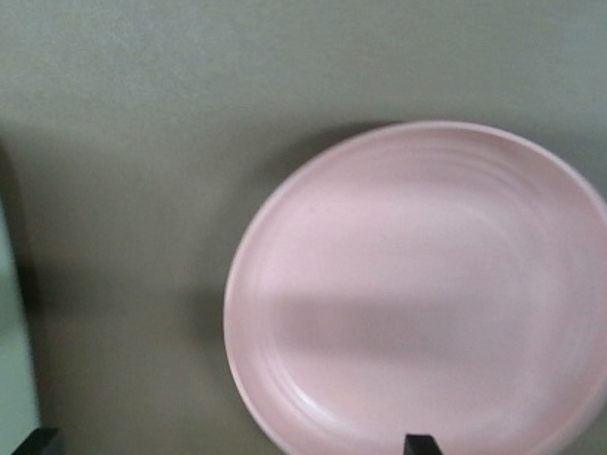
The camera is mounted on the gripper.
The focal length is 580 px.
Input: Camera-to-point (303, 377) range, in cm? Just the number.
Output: 31.3
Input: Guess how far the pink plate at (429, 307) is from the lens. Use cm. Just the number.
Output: 30.7
